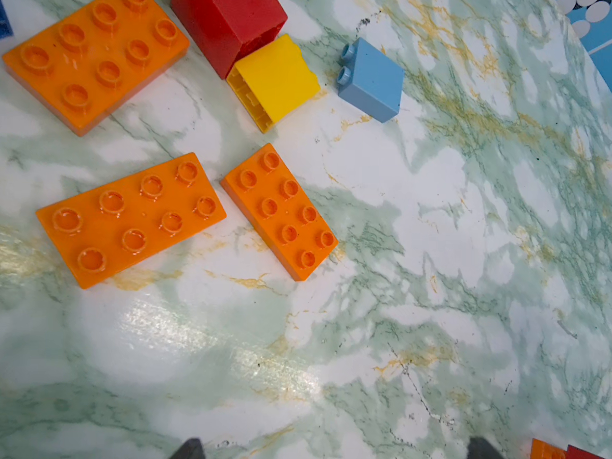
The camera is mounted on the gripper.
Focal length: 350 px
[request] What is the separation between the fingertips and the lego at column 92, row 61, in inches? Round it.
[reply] Approximately 7 inches.
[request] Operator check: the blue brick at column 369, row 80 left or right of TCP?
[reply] Right.
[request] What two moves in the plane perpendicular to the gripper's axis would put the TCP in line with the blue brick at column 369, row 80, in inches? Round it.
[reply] Right: 1 inch / up: 3 inches.
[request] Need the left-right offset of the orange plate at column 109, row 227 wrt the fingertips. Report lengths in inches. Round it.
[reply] Left: 4 inches.
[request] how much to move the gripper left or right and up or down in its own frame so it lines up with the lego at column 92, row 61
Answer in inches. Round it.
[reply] Move the gripper 4 inches left and 4 inches up.
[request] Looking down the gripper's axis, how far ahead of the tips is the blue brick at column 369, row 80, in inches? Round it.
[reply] Approximately 7 inches.
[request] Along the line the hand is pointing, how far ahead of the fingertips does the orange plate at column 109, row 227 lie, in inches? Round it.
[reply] Approximately 3 inches.
